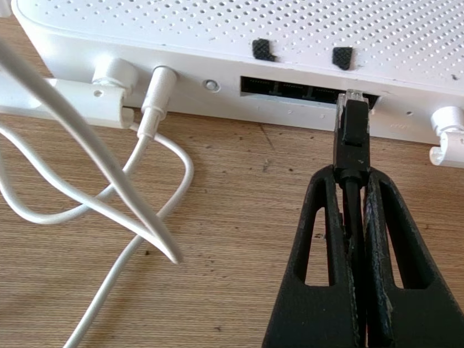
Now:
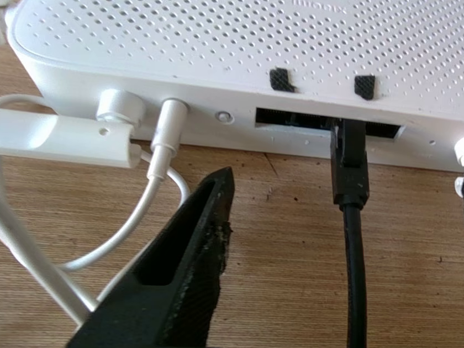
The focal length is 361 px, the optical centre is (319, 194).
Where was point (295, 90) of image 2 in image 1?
[276, 59]
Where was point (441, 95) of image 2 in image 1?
[414, 65]
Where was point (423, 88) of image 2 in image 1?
[398, 59]
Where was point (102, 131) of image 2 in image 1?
[96, 93]
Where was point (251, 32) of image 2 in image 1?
[237, 6]
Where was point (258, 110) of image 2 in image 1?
[242, 78]
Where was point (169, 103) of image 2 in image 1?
[160, 70]
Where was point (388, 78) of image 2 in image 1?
[365, 50]
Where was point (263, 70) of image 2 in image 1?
[246, 40]
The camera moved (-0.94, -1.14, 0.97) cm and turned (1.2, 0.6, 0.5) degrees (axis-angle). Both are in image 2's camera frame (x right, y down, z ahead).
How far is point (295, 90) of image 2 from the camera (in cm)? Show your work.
In image 1: (276, 59)
Lens distortion: small
Without the rotation = (276, 59) rotated by (-1.2, -0.6, -0.5) degrees = (271, 68)
Disparity in x = 271 - 295 = -24 px
Pixels from centre = 271 - 319 = -48 px
Depth = (focal length · move right - pixels from centre · move ahead) / disparity = (361 · (-0.94) - (-48) · 0.97) / (-24) = (-339.34 - (-46.56)) / (-24) = -292.78 / (-24) = 12.2 cm
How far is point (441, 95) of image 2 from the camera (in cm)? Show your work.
In image 1: (414, 65)
Lens distortion: small
Without the rotation = (414, 65) rotated by (-1.2, -0.6, -0.5) degrees = (408, 73)
Disparity in x = 408 - 441 = -33 px
Pixels from centre = 408 - 319 = 89 px
Depth = (focal length · move right - pixels from centre · move ahead) / disparity = (361 · (-0.94) - 89 · 0.97) / (-33) = (-339.34 - 86.33) / (-33) = -425.67 / (-33) = 12.9 cm
